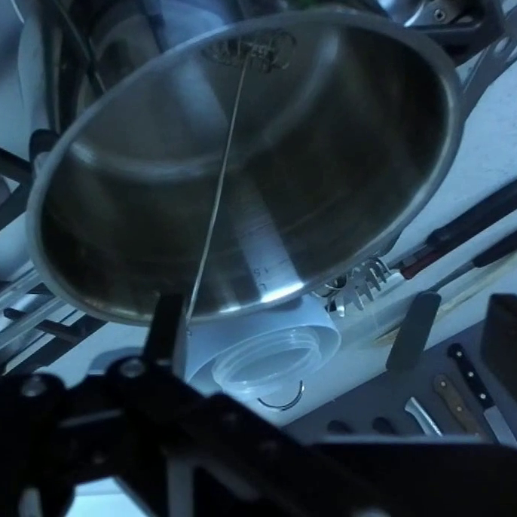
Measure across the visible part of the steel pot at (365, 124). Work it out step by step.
Actual size ≈ 15.9 cm
Opposite edges: (40, 270), (452, 64)
Size in the image = √((452 - 40)² + (270 - 64)²) = 461 px
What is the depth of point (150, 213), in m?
0.30
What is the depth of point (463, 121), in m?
0.21
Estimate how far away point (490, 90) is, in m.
0.43
